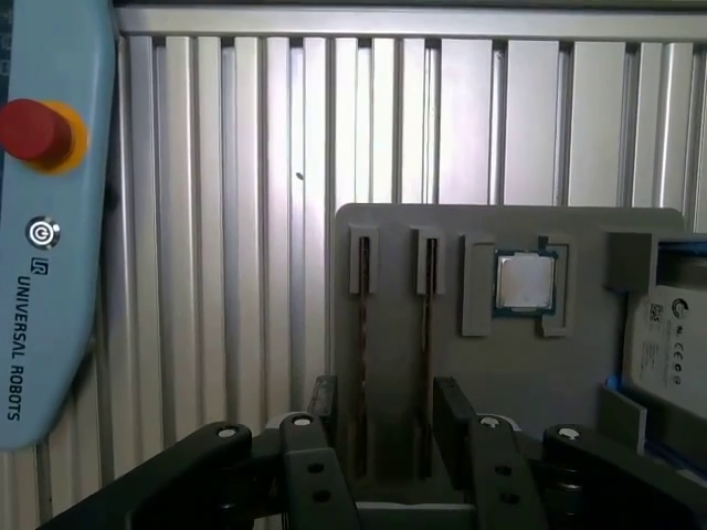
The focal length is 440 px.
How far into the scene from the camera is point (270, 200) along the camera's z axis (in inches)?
10.20

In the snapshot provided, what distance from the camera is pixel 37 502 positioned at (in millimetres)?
272

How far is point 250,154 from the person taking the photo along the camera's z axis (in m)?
0.26

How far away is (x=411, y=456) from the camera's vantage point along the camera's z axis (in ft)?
0.86

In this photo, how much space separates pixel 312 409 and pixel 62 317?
0.579 feet

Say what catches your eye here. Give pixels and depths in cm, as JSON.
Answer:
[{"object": "ribbed metal table", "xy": [222, 221], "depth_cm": 26.0}, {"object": "grey holder tray", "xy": [519, 387], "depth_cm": 26.1}, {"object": "hard drive", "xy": [668, 332], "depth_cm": 22.0}, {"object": "square silver processor chip", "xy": [525, 282], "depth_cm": 24.5}, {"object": "red button", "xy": [33, 131], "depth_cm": 20.3}]

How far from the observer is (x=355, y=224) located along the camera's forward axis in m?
0.25

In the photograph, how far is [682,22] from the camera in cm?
25.2

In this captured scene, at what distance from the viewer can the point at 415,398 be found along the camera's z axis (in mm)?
260

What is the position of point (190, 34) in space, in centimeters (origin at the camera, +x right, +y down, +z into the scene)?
(-9.5, -13.7, 25.1)

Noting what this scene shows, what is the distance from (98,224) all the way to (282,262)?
0.330 feet

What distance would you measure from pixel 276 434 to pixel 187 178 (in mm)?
189

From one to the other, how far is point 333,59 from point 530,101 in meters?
0.12

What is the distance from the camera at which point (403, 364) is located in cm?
25.8

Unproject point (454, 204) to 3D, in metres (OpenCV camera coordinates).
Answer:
(0.058, -0.038, 0.253)
